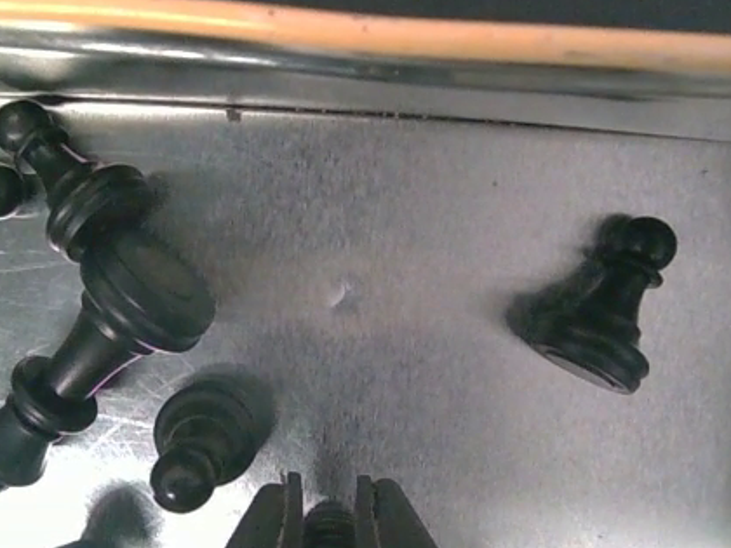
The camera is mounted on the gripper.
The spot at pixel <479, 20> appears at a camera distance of 10.5 centimetres.
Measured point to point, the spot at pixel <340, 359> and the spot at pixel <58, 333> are 4.4 centimetres apart.
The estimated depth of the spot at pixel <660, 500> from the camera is 11.0 centimetres.
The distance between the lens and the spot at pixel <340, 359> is 10.5 centimetres.
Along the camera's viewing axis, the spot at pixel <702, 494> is 11.0 centimetres out.
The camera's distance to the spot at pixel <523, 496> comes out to 10.9 centimetres.
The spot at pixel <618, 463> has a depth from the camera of 10.9 centimetres.
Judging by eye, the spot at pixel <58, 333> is 10.2 centimetres from the camera.
